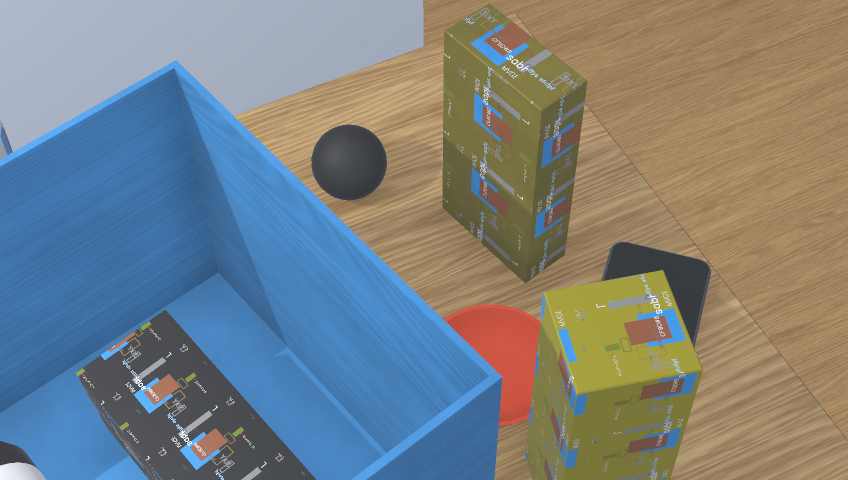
Checking: how far is the box @ x=509, y=140 from my camera right now? Say it as you would aloud.
nine hundred eighteen millimetres
Which is the far one, pixel x=24, y=419 or pixel x=710, y=164?
pixel x=710, y=164
From the box @ x=509, y=140, how far is the ball @ x=349, y=162? Say it as you would aloud.
one hundred fifty-three millimetres
Check if pixel x=558, y=378 is closer to camera than the ball @ x=349, y=162.
yes
